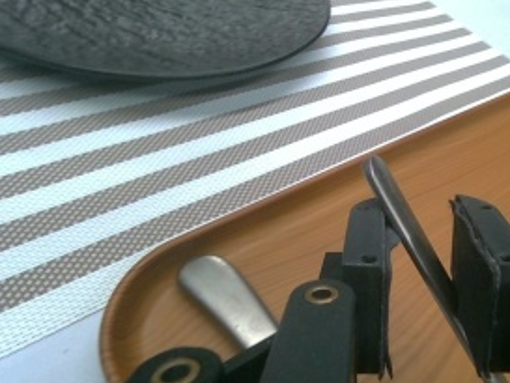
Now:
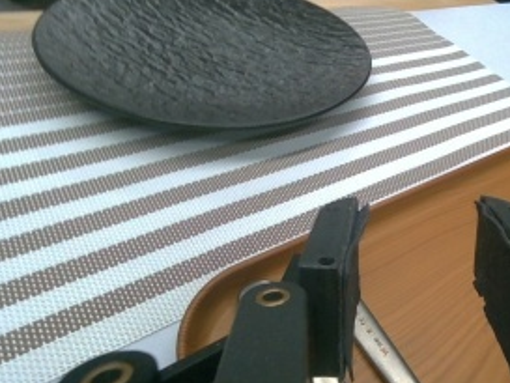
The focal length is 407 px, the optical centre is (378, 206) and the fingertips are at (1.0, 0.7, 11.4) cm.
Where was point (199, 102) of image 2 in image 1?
[125, 47]
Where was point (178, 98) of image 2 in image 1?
[98, 41]
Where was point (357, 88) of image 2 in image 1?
[315, 36]
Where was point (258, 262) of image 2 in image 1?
[202, 234]
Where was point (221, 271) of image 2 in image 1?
[156, 247]
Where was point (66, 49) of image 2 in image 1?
out of view
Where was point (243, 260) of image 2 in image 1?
[185, 233]
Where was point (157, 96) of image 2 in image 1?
[71, 38]
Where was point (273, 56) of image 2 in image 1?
out of view
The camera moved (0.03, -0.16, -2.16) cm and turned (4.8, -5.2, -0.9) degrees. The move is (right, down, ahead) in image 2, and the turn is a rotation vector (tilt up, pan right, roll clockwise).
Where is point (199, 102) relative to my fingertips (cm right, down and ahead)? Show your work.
Match in image 1: (125, 47)
Lens distortion: small, but the parallax is too slight for a reliable depth
Depth by eye ≈ 23.6 cm
Right of the camera = (x − centre x) × depth / focal length = (199 − 378) × 23.6 / 407 = -10.4 cm
Down from the camera = (y − centre y) × depth / focal length = (102 − 206) × 23.6 / 407 = -6.0 cm
Offset = (right, down, depth) − fingertips = (-10.4, -6.0, 23.6) − (1.0, 0.7, 11.4) = (-11.4, -6.7, 12.2) cm
Between the fingers? no
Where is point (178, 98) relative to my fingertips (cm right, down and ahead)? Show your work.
Match in image 1: (98, 41)
Lens distortion: small
Corrected for the turn = (98, 41) rotated by (-4.8, 5.2, 0.9) degrees = (158, 83)
Disparity in x = 158 − 178 = -20 px
Pixels from centre = 158 − 378 = -220 px
Depth = (focal length × move right − pixels from centre × move ahead) / disparity = (407 × 0.03 − (-220) × (-2.16)) / (-20) = (12.21 − 475.2) / (-20) = -462.99 / (-20) = 23.1 cm
Right of the camera ≈ -11.5 cm
Down from the camera ≈ -6.2 cm
Offset = (right, down, depth) − fingertips = (-11.5, -6.2, 23.1) − (1.0, 0.7, 11.4) = (-12.5, -6.9, 11.7) cm
Between the fingers? no
